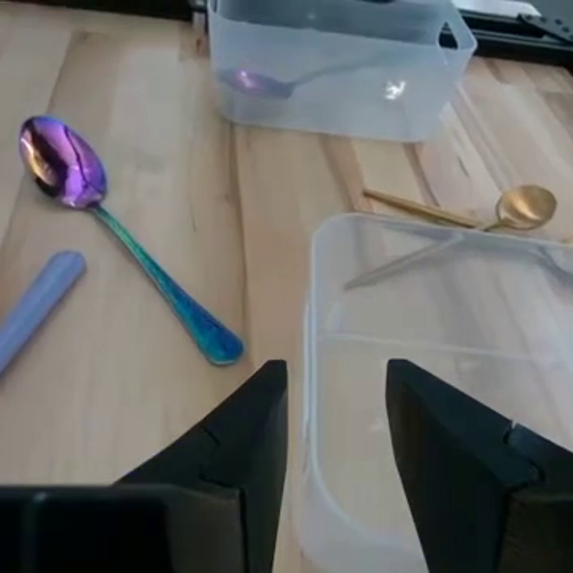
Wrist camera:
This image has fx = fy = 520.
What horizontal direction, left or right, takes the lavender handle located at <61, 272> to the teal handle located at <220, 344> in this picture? Right.
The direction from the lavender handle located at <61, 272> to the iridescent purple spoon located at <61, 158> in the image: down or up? Up.
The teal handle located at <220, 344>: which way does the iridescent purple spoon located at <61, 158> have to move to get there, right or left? Right.
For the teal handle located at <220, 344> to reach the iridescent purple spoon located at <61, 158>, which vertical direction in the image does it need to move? Up.
